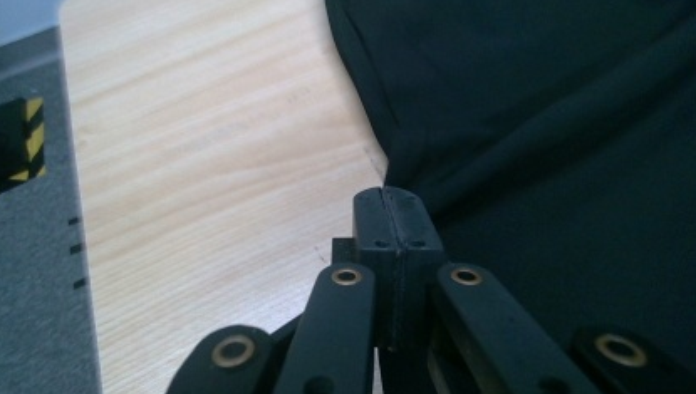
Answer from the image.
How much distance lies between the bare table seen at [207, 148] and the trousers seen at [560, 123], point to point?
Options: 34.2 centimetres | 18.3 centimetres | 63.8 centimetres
18.3 centimetres
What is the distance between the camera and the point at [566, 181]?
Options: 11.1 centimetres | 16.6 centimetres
16.6 centimetres
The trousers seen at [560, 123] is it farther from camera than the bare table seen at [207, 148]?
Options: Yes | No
No
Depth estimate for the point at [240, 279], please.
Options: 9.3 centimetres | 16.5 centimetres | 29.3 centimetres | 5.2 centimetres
16.5 centimetres
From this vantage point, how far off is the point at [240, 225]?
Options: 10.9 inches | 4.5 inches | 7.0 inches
7.0 inches
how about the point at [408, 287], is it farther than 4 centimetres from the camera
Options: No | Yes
Yes
